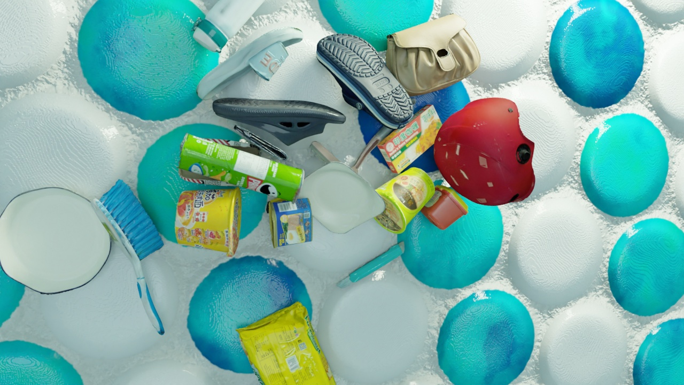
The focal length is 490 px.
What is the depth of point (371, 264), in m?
1.107
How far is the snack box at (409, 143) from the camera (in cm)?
108.1
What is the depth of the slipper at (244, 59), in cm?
97.9
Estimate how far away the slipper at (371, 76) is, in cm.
103.3
